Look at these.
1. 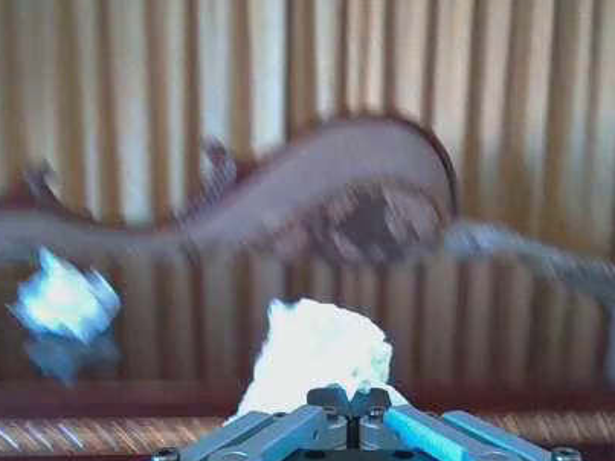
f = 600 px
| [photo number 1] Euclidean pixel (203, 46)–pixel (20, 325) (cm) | 209 |
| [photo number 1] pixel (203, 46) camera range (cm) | 243 |
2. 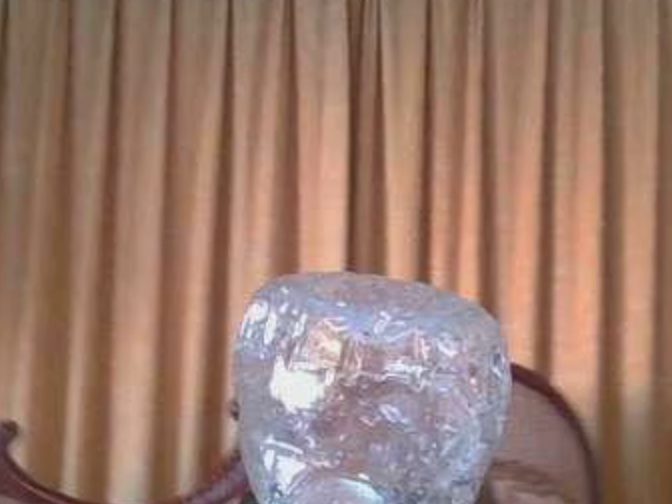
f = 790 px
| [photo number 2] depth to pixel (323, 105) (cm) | 242 |
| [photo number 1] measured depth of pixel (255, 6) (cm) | 242 |
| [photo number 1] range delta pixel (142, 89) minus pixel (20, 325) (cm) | 192 |
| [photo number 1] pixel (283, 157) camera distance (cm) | 199 |
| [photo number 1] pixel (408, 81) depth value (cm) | 254 |
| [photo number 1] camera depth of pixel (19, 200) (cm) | 193 |
